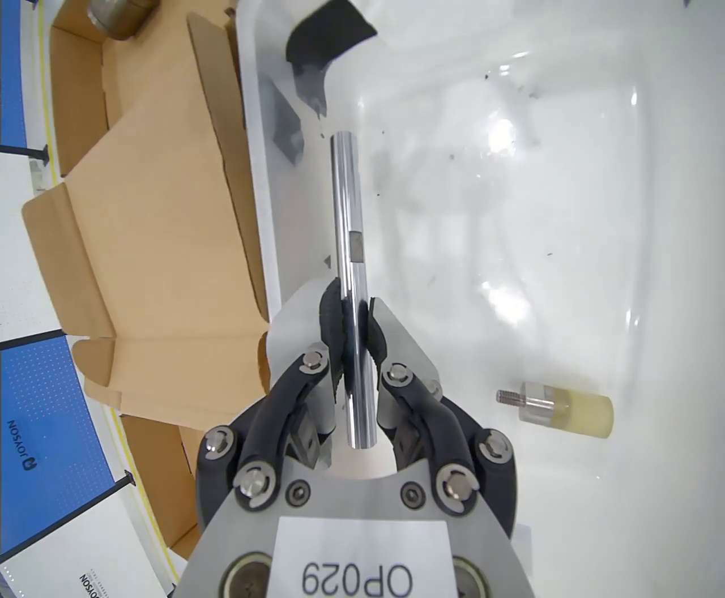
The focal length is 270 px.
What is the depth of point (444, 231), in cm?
18.5
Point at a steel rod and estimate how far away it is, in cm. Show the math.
Pixel: (348, 197)
Endpoints: (343, 131), (363, 448)
Apparent span = √((363 − 343)² + (448 − 131)²) = 318 px
Physical span ≈ 15.1 cm
Depth = focal length × physical span ÷ apparent span = 270 × 15.1 ÷ 318 = 12.8 cm
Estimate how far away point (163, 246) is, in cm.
24.6
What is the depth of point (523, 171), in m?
0.160
